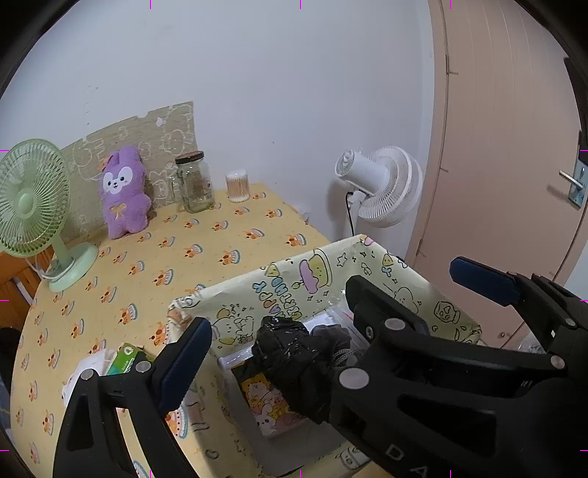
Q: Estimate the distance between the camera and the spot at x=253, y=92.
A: The camera is 19.8 in from the spot at x=253, y=92.
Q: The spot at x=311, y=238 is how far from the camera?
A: Around 15.8 in.
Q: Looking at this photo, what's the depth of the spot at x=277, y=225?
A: I'd estimate 17.3 in.
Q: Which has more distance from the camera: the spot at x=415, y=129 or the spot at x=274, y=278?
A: The spot at x=415, y=129 is farther.
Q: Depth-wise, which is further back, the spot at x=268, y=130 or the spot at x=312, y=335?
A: Farther: the spot at x=268, y=130
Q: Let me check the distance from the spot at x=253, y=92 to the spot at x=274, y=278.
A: Roughly 23.0 in.
